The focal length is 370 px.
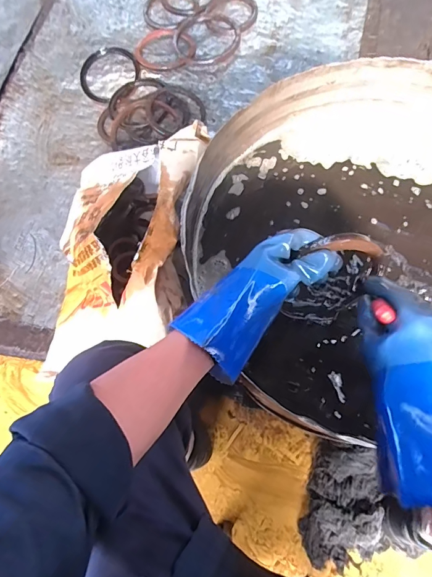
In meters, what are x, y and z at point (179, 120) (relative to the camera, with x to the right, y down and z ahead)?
(-0.096, -0.440, 0.977)

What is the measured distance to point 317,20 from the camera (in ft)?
3.365

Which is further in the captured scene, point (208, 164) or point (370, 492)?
point (370, 492)

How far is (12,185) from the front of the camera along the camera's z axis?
0.972 metres

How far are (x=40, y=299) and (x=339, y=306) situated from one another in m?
0.678

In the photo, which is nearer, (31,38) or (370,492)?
(370,492)

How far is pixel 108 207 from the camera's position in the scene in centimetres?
65.1

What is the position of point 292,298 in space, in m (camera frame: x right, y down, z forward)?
(0.113, 0.015, 0.552)

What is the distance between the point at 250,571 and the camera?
1.339ft

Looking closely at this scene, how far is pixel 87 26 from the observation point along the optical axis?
1046mm

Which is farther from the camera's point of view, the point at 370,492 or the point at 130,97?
the point at 130,97

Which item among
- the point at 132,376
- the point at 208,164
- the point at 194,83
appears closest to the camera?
the point at 132,376

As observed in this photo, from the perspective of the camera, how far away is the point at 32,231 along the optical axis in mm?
929

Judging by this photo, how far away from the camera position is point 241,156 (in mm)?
628

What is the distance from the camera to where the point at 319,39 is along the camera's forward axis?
3.313ft

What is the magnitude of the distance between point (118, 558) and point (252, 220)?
46.3 centimetres

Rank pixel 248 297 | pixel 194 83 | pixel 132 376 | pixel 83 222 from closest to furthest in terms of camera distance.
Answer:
pixel 132 376 < pixel 248 297 < pixel 83 222 < pixel 194 83

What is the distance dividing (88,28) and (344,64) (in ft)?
2.746

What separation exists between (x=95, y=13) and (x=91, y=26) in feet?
0.140

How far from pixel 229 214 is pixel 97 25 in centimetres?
85.4

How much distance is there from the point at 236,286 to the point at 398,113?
467 mm

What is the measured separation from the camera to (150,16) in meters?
1.078

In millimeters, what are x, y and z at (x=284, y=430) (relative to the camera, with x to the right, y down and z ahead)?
(146, 300, 788)
